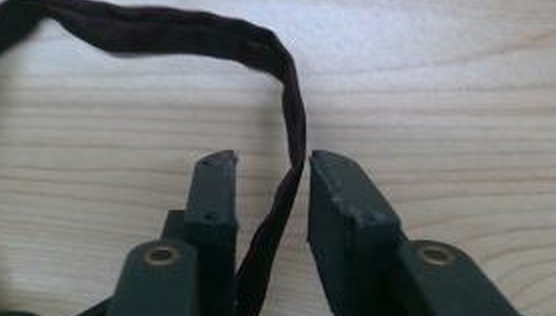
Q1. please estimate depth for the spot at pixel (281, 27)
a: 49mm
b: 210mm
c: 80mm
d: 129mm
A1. d: 129mm

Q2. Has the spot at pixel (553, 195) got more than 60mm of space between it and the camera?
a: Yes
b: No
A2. a: Yes

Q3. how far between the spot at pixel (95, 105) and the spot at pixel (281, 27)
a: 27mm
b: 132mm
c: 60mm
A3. c: 60mm

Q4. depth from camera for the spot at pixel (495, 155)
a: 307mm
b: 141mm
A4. b: 141mm

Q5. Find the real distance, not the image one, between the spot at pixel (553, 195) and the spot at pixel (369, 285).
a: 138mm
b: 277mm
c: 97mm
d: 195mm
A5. c: 97mm

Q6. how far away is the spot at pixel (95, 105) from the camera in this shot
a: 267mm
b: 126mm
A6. b: 126mm

